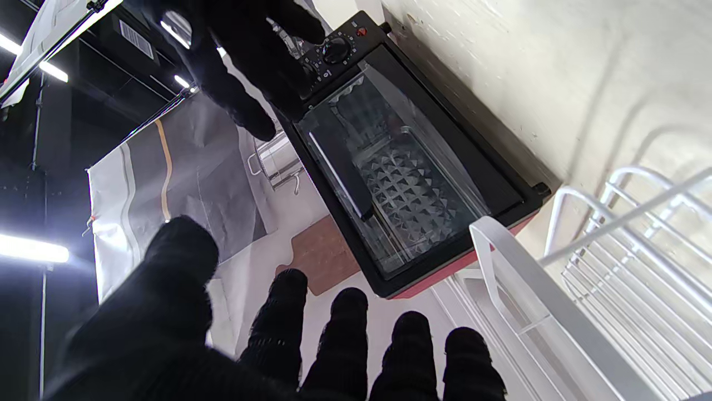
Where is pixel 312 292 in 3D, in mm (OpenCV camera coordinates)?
(-62, 186, 660)

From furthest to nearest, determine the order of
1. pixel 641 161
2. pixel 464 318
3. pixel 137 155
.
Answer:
pixel 137 155 → pixel 464 318 → pixel 641 161

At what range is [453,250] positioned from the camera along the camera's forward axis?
28.8 centimetres

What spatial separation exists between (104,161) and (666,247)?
5.269ft

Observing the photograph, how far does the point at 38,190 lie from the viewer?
2.246 meters

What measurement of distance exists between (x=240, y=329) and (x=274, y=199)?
31.9 centimetres

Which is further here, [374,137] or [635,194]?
[374,137]

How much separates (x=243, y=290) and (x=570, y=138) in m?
0.701

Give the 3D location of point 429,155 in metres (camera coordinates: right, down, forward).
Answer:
(0.097, -0.057, 0.332)

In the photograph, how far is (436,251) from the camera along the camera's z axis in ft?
0.960

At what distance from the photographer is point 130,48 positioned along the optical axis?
3.794 m

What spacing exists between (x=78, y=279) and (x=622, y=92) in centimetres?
300.0

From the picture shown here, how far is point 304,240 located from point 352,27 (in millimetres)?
442

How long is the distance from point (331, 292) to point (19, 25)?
3463mm

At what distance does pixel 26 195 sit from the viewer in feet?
7.271

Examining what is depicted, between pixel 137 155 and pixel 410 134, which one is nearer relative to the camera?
pixel 410 134

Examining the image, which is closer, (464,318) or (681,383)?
(681,383)

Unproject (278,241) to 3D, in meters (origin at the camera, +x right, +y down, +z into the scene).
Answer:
(-0.149, 0.082, 0.726)

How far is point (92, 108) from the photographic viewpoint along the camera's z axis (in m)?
3.343

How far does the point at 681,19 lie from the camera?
0.121m

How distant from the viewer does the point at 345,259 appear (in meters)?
0.648

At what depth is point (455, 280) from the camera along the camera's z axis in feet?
1.867

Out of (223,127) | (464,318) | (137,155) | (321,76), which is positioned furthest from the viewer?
(137,155)
